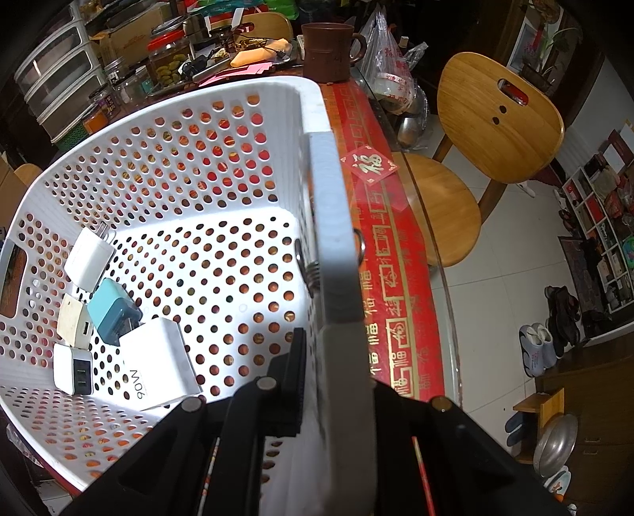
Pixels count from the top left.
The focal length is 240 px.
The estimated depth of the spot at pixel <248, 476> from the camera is 40mm.
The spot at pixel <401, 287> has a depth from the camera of 194mm.
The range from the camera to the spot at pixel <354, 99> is 316mm.
